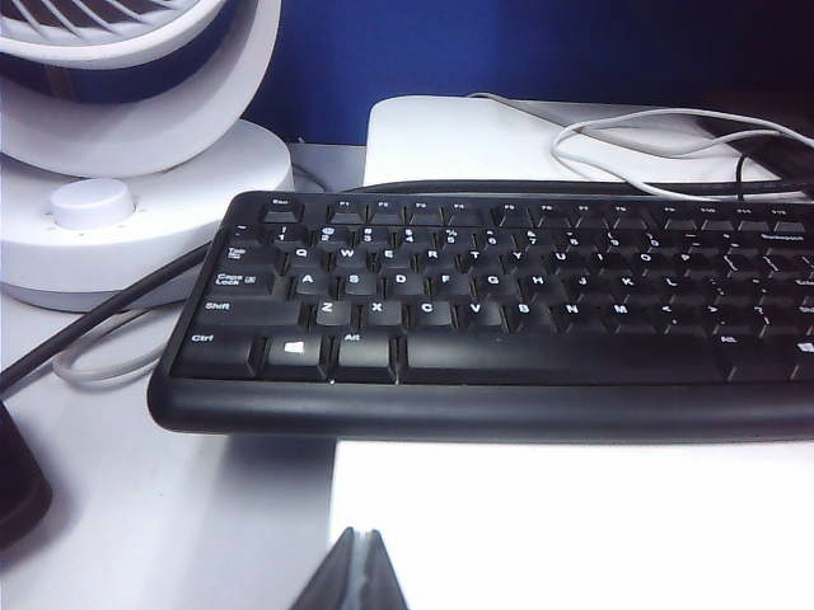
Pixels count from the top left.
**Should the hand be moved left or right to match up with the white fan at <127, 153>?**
Left.

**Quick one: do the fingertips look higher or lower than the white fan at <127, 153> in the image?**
Lower.

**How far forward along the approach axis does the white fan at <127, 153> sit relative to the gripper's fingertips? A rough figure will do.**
27 centimeters.

